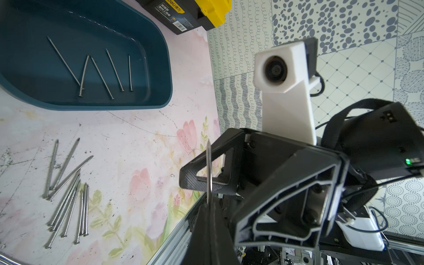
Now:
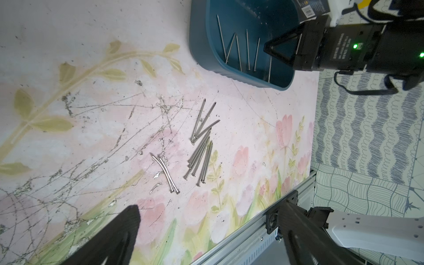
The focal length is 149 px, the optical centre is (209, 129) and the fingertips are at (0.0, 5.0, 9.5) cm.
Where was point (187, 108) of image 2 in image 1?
[23, 161]
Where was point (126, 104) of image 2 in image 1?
out of view
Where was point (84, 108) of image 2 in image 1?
out of view
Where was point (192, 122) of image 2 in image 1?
[40, 175]
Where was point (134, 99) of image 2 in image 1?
out of view
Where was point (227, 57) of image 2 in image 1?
[81, 84]
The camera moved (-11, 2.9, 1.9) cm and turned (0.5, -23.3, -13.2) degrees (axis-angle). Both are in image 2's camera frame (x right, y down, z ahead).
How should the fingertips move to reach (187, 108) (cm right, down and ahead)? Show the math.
Same point in image 1: (23, 161)
Lens distortion: small
Corrected for the turn = (23, 161) rotated by (-0.5, 23.3, 13.2) degrees = (128, 128)
Parallax in x = 128 - 187 = -59 px
Pixels from centre = 128 - 209 = -81 px
Depth = (focal length · move right - pixels from centre · move ahead) / parallax = (149 · (-11) - (-81) · 1.9) / (-59) = (-1639 - (-153.9)) / (-59) = -1485.1 / (-59) = 25.2 cm
Right of the camera ≈ -3.7 cm
Down from the camera ≈ -3.2 cm
From the fingertips = (right, down, depth) - fingertips = (-3.7, -3.2, 25.2) - (0.0, 5.0, 9.5) = (-3.7, -8.2, 15.7) cm
Between the fingers? no
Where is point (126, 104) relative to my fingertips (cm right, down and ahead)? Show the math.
Same point in image 1: out of view, so can't triangulate
Estimated depth ≈ 19.5 cm
Right of the camera ≈ -10.8 cm
Down from the camera ≈ -3.0 cm
From the fingertips = (right, down, depth) - fingertips = (-10.8, -3.0, 19.5) - (0.0, 5.0, 9.5) = (-10.8, -8.0, 10.0) cm
Between the fingers? no
